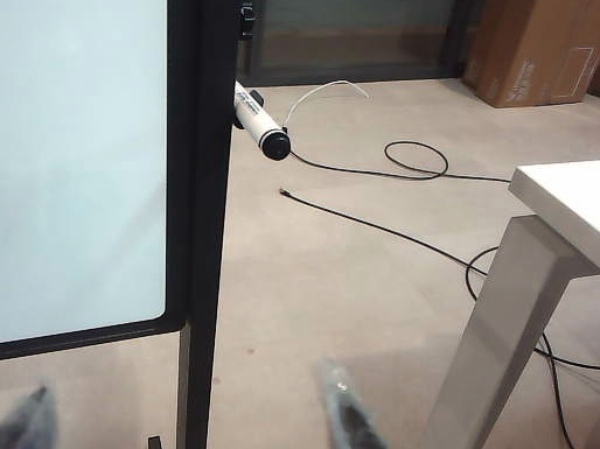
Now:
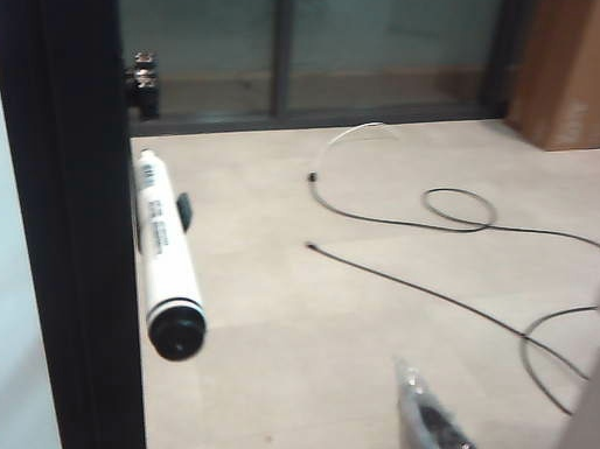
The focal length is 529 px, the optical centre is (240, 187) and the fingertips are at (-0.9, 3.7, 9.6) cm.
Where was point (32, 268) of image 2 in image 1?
[168, 121]
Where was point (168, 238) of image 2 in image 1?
[258, 107]
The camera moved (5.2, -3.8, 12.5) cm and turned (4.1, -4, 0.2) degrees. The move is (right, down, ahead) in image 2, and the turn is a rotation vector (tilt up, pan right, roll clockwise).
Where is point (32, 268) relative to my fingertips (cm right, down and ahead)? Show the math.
In image 1: (168, 121)
Lens distortion: small
Without the rotation = (168, 121) rotated by (-4.1, 4, -0.2) degrees = (206, 160)
Shift in x = 206 - 32 = 174 px
Pixels from centre = 206 - 240 = -34 px
Depth = (focal length × move right - pixels from centre × move ahead) / shift = (529 × 5.2 - (-34) × 12.5) / 174 = (2750.8 - (-425)) / 174 = 3175.8 / 174 = 18.3 cm
Right of the camera = (x - centre x) × depth / focal length = (32 - 240) × 18.3 / 529 = -7.2 cm
Down from the camera = (y - centre y) × depth / focal length = (268 - 187) × 18.3 / 529 = 2.8 cm
Offset = (right, down, depth) - fingertips = (-7.2, 2.8, 18.3) - (-0.9, 3.7, 9.6) = (-6.3, -0.9, 8.7) cm
Would closing now pinch that exact spot? no
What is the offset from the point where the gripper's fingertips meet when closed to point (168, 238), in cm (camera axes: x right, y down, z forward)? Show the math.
In image 1: (258, 107)
Lens distortion: small
Without the rotation = (258, 107) rotated by (-4.1, 4, -0.2) degrees = (295, 145)
Shift in x = 295 - 168 = 127 px
Pixels from centre = 295 - 240 = 55 px
Depth = (focal length × move right - pixels from centre × move ahead) / shift = (529 × 5.2 - 55 × 12.5) / 127 = (2750.8 - 687.5) / 127 = 2063.3 / 127 = 16.2 cm
Right of the camera = (x - centre x) × depth / focal length = (168 - 240) × 16.2 / 529 = -2.2 cm
Down from the camera = (y - centre y) × depth / focal length = (238 - 187) × 16.2 / 529 = 1.6 cm
Offset = (right, down, depth) - fingertips = (-2.2, 1.6, 16.2) - (-0.9, 3.7, 9.6) = (-1.3, -2.1, 6.6) cm
Would closing now pinch that exact spot? no
